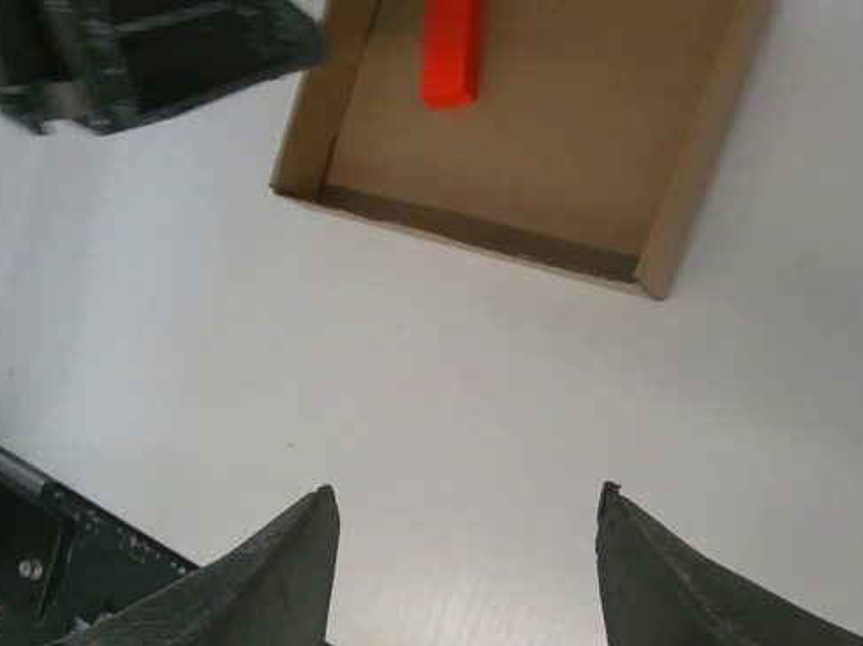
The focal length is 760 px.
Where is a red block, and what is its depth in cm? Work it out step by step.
Location: (451, 50)
Opposite edges: (423, 52), (479, 57)
Apparent size = √((479 - 423)² + (57 - 52)²) = 56 px
Physical size ≈ 2.7 cm
Depth = focal length · physical size / apparent size = 760 · 2.7 / 56 = 36.6 cm
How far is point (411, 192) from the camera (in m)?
0.367
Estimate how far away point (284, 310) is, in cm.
40.1
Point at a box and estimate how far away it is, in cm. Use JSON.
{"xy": [548, 124], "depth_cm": 33.5}
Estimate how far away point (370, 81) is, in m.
0.384
